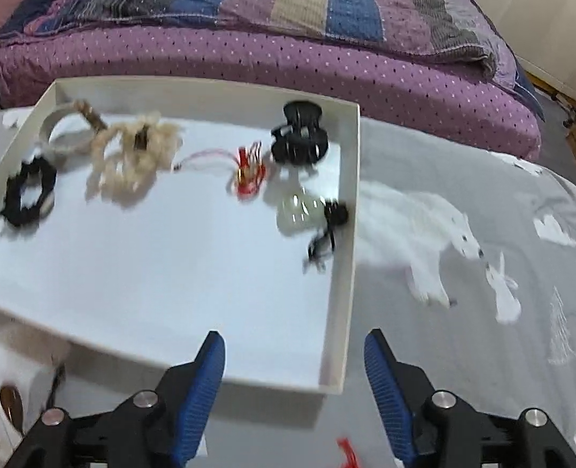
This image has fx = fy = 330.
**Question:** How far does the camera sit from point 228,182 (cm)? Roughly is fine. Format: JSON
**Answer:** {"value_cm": 26}

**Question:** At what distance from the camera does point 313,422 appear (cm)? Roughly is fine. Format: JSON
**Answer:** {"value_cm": 19}

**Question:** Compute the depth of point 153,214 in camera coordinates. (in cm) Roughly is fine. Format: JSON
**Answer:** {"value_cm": 25}

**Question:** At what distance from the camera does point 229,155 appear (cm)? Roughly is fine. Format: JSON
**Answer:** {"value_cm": 28}

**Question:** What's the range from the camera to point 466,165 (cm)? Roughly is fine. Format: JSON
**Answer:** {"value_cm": 31}

